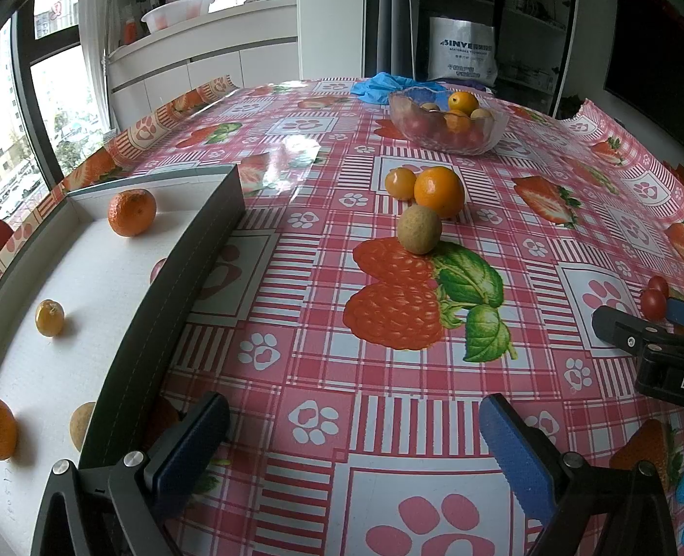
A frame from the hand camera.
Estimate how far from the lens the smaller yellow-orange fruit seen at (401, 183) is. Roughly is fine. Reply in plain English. 19 cm from the camera.
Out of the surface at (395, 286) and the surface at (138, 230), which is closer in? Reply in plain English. It's the surface at (395, 286).
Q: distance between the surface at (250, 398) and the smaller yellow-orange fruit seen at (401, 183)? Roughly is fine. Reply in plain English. My estimate is 16 cm.
